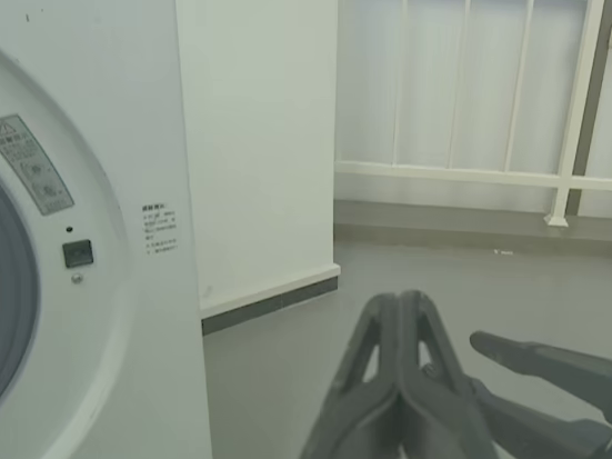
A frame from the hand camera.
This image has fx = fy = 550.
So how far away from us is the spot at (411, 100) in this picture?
186.2 centimetres
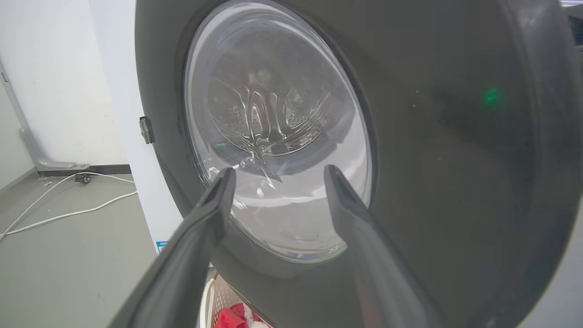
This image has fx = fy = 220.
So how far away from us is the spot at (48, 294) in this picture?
54.7 centimetres
